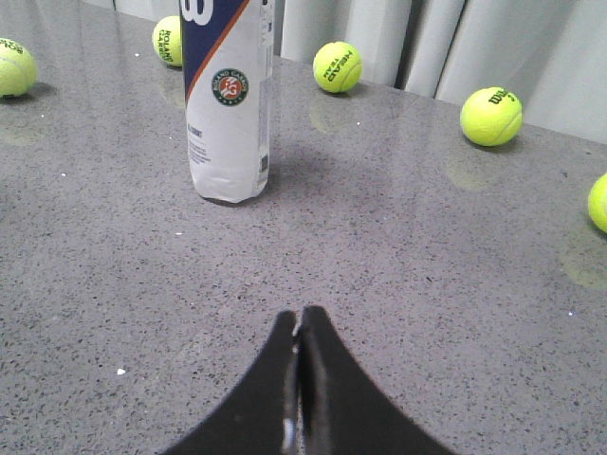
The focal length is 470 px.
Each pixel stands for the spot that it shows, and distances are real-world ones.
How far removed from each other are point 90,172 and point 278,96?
0.895ft

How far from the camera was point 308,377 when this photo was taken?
9.2 centimetres

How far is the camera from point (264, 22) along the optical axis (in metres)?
0.33

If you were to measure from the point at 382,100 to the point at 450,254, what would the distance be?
31.0cm

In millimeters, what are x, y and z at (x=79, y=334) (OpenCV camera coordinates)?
(-145, 77, 309)

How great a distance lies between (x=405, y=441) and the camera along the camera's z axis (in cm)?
6.4

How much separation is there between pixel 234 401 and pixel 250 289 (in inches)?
10.96

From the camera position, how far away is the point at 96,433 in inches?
10.24

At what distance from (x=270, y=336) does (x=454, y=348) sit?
263 mm

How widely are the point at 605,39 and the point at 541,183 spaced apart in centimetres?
20.5

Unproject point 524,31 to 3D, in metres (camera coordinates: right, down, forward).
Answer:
(0.279, -0.230, 0.587)

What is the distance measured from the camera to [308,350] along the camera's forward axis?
9.2cm

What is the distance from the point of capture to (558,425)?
0.939ft

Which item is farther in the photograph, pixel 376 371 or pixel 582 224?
pixel 582 224

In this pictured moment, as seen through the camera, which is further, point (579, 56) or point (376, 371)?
point (579, 56)

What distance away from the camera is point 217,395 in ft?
0.93

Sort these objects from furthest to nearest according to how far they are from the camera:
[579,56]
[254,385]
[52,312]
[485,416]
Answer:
[579,56] > [52,312] > [485,416] > [254,385]

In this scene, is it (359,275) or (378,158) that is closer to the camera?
(359,275)

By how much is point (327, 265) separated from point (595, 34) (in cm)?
45.4

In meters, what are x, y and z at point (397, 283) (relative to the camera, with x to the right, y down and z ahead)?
(0.077, 0.053, 0.369)

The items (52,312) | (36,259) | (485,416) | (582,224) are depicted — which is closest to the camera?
(485,416)

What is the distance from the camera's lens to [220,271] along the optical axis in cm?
36.3

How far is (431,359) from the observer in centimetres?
31.6
